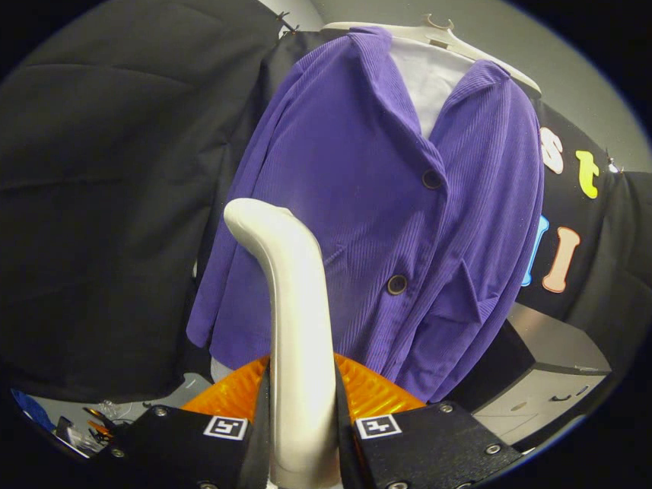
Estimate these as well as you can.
the garment steamer seen at (297, 309) depth from viewpoint = 11.6cm
the white shirt seen at (427, 80) depth from viewpoint = 23.4cm
pixel (296, 383) depth from viewpoint = 9.0cm
